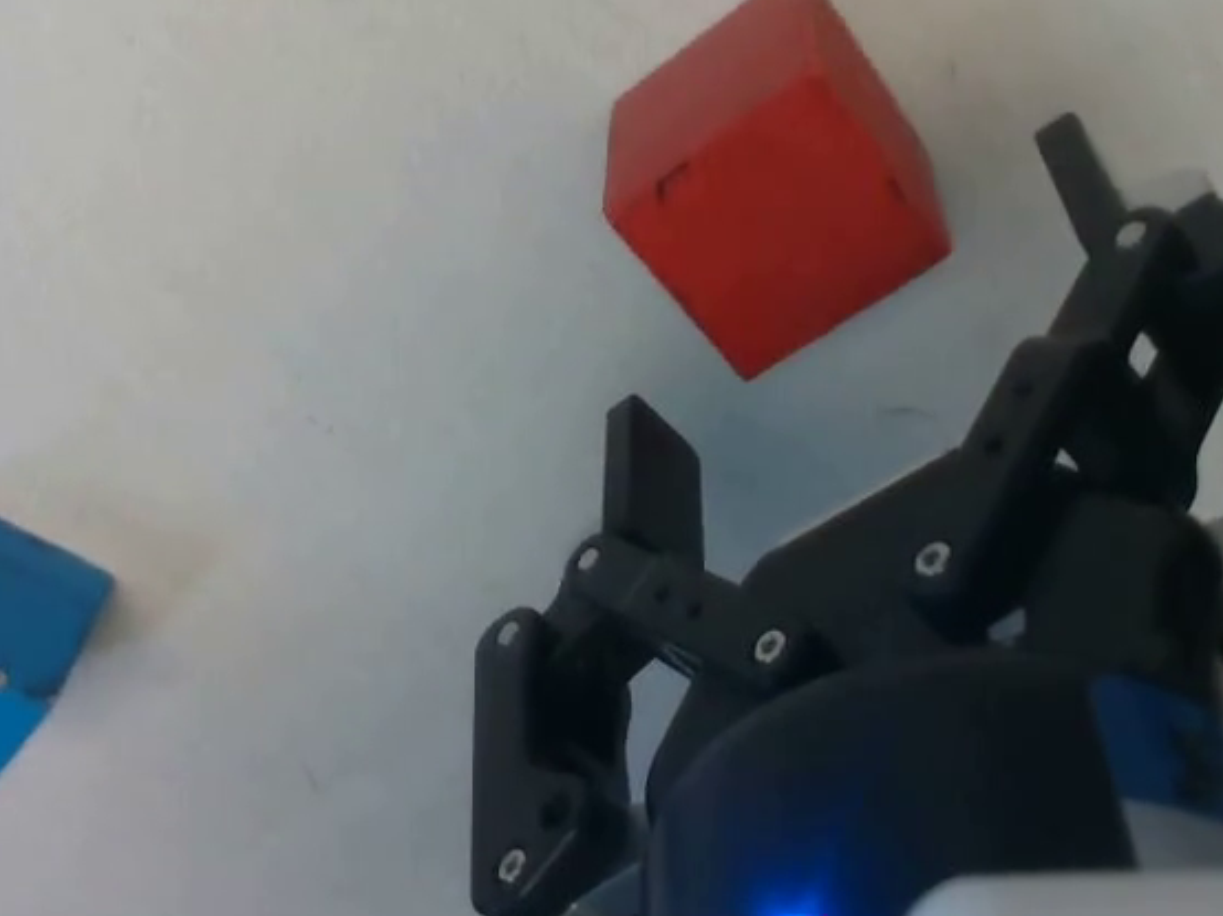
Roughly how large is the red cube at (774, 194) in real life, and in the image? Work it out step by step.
True span ≈ 6.6 cm
Edges: (680, 51), (853, 315)
Span in pixels = √((853 - 680)² + (315 - 51)²) = 316 px
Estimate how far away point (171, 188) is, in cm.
30.5
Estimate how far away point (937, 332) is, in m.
0.328
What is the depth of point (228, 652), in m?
0.399
